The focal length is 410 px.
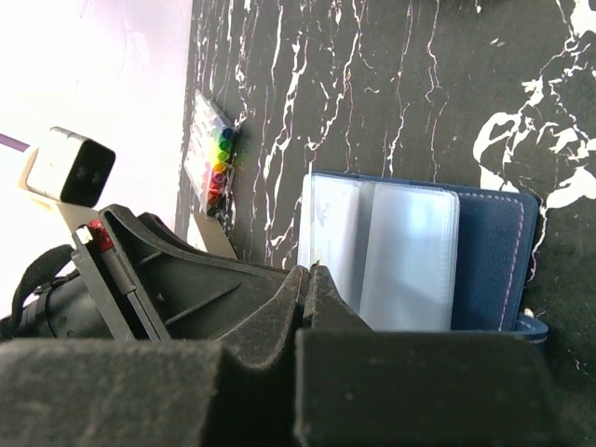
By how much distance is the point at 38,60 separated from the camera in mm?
588

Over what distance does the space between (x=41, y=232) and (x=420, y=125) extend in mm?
626

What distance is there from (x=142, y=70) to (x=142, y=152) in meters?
0.13

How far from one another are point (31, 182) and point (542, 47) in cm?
27.1

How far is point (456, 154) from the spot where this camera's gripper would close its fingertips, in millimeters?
79

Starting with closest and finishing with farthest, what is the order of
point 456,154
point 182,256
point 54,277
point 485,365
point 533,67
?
point 485,365, point 533,67, point 456,154, point 182,256, point 54,277

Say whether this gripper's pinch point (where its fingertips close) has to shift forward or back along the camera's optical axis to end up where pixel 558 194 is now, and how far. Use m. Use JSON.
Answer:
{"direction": "back", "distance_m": 0.025}

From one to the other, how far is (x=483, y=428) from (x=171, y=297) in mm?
232

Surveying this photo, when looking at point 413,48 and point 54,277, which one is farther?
point 54,277

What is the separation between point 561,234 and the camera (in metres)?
0.12

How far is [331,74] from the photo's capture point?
0.832 feet

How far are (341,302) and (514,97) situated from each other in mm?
101

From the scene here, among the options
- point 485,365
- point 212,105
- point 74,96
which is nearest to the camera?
point 485,365

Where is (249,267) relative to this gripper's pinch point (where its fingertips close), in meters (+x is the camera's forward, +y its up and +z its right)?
(0.098, -0.008, -0.033)

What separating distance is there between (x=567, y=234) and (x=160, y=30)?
676 millimetres

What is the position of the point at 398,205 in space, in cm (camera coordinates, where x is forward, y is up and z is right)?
(17.2, 0.8, 4.3)

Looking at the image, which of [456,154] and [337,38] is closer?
[456,154]

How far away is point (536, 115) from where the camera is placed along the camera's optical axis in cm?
13.2

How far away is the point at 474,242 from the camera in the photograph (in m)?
0.15

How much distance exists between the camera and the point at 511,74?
141mm

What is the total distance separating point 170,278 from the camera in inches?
9.54

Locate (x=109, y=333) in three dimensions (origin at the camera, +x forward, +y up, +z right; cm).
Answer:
(24.3, -6.4, -10.9)

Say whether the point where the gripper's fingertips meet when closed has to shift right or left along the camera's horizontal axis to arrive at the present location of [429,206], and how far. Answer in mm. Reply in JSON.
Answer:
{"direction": "right", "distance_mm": 47}

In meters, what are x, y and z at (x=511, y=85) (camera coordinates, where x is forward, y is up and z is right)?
(0.141, 0.050, 0.078)

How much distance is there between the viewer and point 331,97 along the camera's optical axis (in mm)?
252

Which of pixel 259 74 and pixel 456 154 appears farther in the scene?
pixel 259 74

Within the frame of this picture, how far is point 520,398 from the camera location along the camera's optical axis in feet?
0.10
